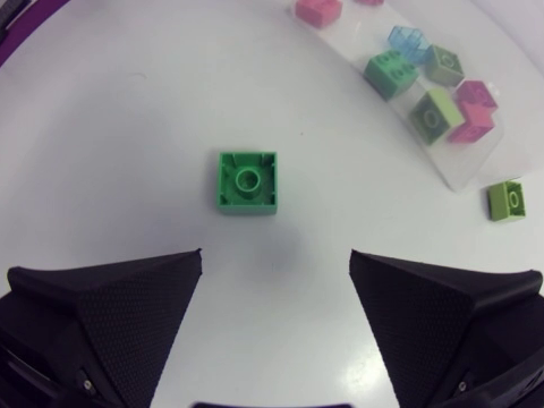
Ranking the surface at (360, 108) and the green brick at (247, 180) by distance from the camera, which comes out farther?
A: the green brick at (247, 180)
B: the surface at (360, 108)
B
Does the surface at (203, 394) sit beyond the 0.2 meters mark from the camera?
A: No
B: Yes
A
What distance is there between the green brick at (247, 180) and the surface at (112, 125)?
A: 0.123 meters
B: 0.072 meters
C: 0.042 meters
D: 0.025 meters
A
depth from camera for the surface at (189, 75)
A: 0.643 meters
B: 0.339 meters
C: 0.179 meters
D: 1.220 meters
C
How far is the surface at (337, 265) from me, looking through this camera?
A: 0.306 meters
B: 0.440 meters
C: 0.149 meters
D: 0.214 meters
C
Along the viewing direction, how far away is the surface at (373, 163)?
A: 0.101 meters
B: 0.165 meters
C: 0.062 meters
B
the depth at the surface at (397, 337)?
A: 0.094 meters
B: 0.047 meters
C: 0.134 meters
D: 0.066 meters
D
